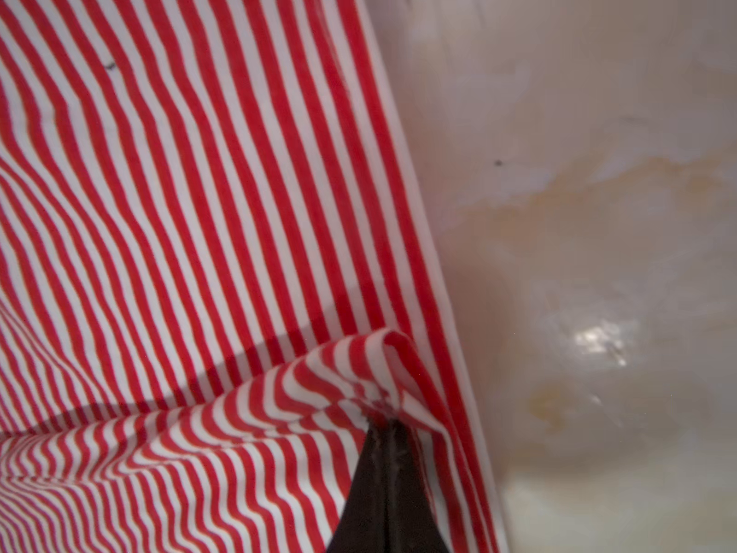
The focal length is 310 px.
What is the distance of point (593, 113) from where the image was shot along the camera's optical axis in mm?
66

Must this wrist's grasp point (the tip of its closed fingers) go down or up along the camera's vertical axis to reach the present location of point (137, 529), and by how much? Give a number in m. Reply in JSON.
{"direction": "down", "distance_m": 0.060}

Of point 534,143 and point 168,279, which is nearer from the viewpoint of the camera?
point 534,143

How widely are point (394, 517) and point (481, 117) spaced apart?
84 millimetres

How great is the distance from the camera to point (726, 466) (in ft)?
0.24

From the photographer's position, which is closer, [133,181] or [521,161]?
[521,161]

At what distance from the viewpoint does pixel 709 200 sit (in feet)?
0.21

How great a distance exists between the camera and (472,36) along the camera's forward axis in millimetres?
69

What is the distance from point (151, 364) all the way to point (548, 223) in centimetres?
14.0

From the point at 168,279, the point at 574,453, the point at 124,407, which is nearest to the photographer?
the point at 574,453

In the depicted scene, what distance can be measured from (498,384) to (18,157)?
0.559ft

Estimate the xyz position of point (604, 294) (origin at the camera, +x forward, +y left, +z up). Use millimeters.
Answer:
(74, -58, -4)

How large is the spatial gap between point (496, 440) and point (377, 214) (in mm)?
71

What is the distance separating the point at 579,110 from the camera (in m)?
0.07

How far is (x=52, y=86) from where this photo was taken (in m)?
0.10

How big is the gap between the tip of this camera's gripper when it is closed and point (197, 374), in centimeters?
7.0

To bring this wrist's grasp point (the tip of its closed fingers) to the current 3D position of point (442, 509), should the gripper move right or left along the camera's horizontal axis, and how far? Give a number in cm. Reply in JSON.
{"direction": "right", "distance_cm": 1.9}

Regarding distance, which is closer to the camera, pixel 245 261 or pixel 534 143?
pixel 534 143

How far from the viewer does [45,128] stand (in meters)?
0.10

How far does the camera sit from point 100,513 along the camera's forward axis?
0.15 m

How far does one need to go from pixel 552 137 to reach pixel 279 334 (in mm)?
92

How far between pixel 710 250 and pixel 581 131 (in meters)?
0.04

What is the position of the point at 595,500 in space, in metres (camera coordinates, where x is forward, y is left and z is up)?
(0.086, -0.064, -0.059)

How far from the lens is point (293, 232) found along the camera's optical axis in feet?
0.30

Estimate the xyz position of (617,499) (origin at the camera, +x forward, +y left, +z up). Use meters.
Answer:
(0.084, -0.069, -0.058)

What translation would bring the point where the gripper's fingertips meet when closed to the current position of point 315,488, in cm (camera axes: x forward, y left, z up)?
(1.7, 2.3, -2.3)

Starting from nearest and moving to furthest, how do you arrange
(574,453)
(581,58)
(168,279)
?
(581,58)
(574,453)
(168,279)
